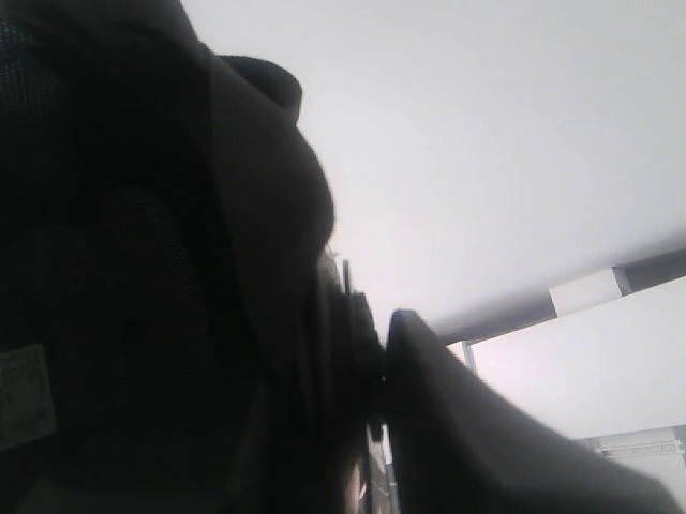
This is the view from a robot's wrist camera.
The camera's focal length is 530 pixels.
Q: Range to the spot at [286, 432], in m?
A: Maybe 0.103 m.
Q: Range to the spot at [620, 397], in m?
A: Maybe 2.285 m.
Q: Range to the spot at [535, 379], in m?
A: Maybe 2.610 m.
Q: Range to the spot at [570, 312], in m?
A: Maybe 2.557 m.
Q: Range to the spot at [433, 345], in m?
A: Maybe 0.098 m.
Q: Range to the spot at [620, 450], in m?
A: Maybe 2.372 m.
